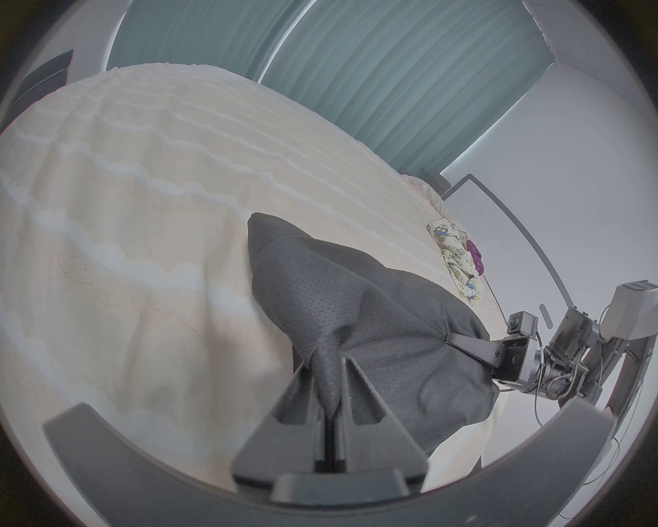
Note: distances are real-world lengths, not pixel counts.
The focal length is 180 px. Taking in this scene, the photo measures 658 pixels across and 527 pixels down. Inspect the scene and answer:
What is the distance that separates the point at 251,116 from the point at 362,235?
1.111 feet

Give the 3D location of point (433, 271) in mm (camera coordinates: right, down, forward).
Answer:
(230, 17, 354)

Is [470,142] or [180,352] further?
[470,142]

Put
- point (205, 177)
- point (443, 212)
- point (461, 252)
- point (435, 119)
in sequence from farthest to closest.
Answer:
point (435, 119) → point (443, 212) → point (461, 252) → point (205, 177)

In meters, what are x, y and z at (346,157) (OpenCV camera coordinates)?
(0.054, -0.319, 0.484)

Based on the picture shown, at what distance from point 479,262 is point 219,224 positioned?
2.373ft

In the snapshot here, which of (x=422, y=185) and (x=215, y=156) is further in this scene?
(x=422, y=185)

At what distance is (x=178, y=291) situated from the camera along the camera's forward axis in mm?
79

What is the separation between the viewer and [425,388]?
119mm

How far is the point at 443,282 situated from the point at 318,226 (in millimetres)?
331

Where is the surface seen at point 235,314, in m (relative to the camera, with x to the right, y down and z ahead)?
(-0.054, 0.029, 0.094)

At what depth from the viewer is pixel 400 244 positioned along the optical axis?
318 millimetres

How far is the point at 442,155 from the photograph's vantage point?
1380 millimetres

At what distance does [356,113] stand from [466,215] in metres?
1.16

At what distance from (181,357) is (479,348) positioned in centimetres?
24.4

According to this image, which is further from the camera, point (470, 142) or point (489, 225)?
point (470, 142)

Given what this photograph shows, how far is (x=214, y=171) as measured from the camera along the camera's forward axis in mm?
144

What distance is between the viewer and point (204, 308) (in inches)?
3.33

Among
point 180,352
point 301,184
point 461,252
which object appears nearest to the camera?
point 180,352

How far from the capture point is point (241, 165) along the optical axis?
0.17 metres

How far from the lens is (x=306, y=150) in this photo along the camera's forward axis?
325mm

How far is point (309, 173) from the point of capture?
0.863ft

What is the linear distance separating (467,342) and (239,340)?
210mm
